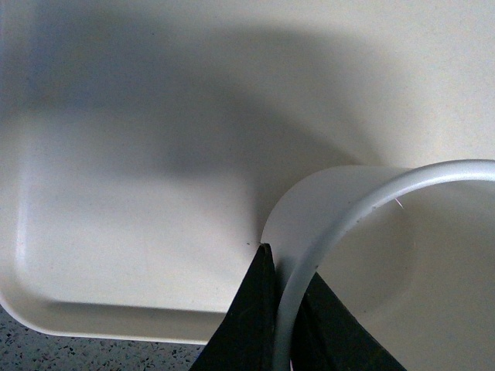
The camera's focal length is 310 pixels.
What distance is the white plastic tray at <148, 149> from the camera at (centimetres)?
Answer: 14 centimetres
